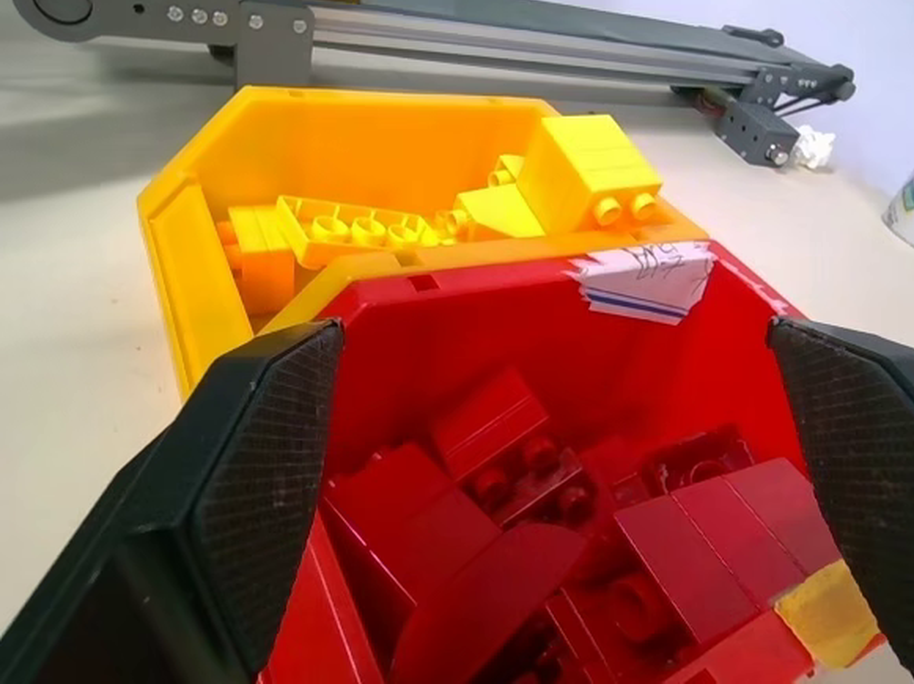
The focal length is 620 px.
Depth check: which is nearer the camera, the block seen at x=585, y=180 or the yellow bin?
block
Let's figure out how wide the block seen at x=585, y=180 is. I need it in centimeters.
4.8
